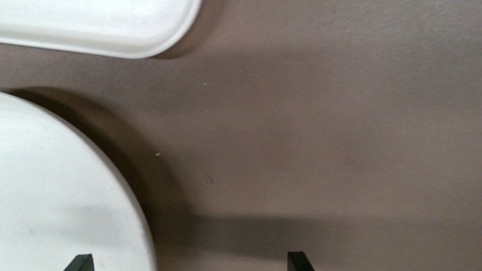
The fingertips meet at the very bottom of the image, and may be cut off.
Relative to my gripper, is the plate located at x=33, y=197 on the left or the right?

Left!

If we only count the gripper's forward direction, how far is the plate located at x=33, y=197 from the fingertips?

Something like 5.0 centimetres.

